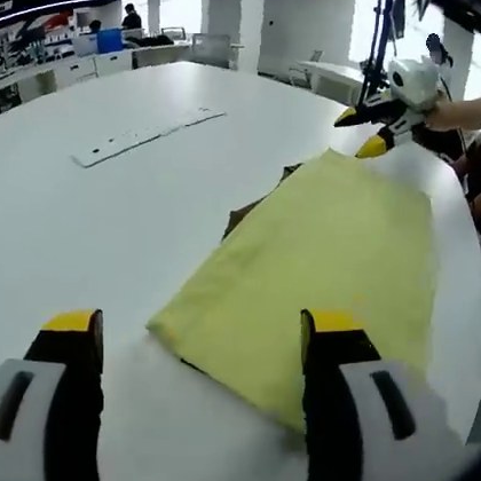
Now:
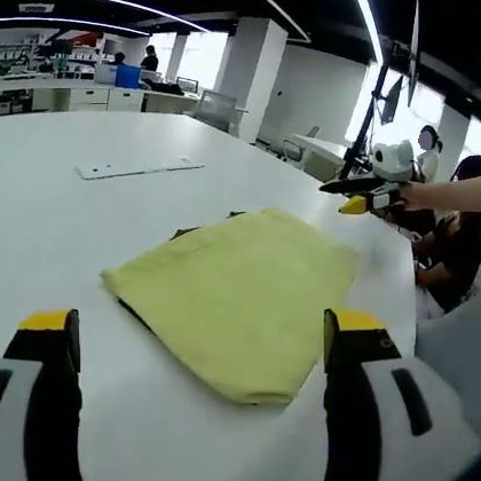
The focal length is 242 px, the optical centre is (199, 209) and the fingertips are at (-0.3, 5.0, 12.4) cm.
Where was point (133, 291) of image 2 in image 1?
[199, 340]
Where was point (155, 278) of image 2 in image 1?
[223, 305]
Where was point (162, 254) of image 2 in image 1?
[223, 263]
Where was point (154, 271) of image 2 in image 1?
[220, 296]
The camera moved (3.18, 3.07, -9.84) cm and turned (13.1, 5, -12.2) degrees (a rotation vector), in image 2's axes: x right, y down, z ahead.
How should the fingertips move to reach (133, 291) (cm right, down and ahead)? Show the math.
Match in image 1: (199, 340)
Lens distortion: noticeable, but triangulation still works here
Without the rotation = (199, 340) rotated by (-13.1, -5, 12.2) degrees = (137, 419)
Shift in y = 419 - 291 = 128 px
Pixels from centre = 419 - 209 = 210 px
Depth = (focal length * move down - pixels from centre * move ahead) / shift = (242 * 3.07 - 210 * (-9.84)) / 128 = (742.94 - (-2066.4)) / 128 = 2809.34 / 128 = 21.9 cm
Right of the camera ~ -6.4 cm
Down from the camera ~ 8.0 cm
Offset = (right, down, depth) - fingertips = (-6.4, 8.0, 21.9) - (-0.3, 5.0, 12.4) = (-6.1, 3.0, 9.5) cm
Between the fingers? no
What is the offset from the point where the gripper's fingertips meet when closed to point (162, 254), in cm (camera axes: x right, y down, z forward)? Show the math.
Match in image 1: (223, 263)
Lens distortion: small
Without the rotation = (223, 263) rotated by (-13.1, -5, 12.2) degrees = (184, 327)
Shift in y = 327 - 254 = 73 px
Pixels from centre = 327 - 209 = 118 px
Depth = (focal length * move down - pixels from centre * move ahead) / shift = (242 * 3.07 - 118 * (-9.84)) / 73 = (742.94 - (-1161.12)) / 73 = 1904.06 / 73 = 26.1 cm
Right of the camera ~ -4.1 cm
Down from the camera ~ 5.0 cm
Offset = (right, down, depth) - fingertips = (-4.1, 5.0, 26.1) - (-0.3, 5.0, 12.4) = (-3.8, 0.0, 13.7) cm
Between the fingers? no
